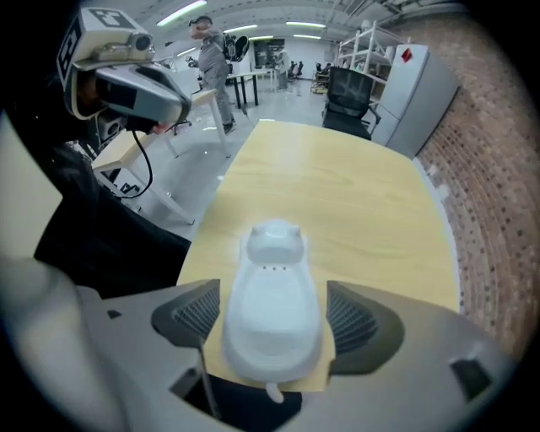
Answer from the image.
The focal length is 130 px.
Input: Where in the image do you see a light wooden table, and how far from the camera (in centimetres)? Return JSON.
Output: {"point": [337, 194], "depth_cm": 21.5}
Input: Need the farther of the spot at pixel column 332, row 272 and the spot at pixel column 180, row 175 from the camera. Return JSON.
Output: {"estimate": "spot at pixel column 180, row 175"}
